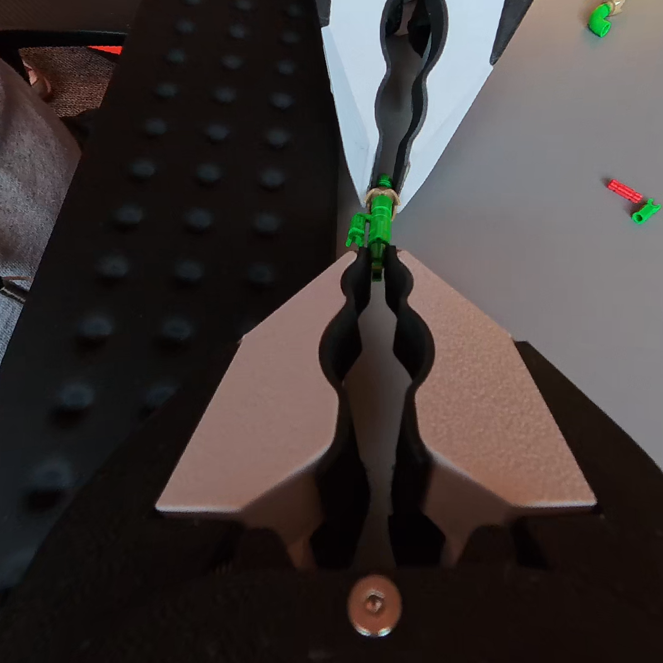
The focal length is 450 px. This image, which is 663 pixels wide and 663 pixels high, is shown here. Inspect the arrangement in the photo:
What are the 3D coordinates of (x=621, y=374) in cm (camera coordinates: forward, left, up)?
(16.1, -11.1, -1.5)

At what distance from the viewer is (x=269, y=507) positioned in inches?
2.71

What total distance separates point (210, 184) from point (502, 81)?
16.6 centimetres

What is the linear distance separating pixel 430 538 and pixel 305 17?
0.760 feet

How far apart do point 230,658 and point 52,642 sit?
2.2 centimetres

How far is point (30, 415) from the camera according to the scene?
0.141 meters

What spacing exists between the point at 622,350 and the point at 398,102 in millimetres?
157

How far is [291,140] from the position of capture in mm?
179

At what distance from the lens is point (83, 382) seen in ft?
0.471

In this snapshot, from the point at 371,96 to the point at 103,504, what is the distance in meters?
0.143

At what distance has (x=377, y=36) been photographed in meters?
0.146

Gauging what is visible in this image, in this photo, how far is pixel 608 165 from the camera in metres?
0.199

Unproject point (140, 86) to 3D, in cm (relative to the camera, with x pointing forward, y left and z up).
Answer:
(19.0, 7.9, 10.5)

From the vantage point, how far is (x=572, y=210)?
19.0 cm

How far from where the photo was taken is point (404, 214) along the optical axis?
190 millimetres

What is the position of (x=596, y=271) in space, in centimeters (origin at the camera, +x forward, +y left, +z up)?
(17.7, -11.4, 2.7)

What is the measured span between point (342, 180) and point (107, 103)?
99 mm

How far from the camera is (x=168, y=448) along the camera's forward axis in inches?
3.08
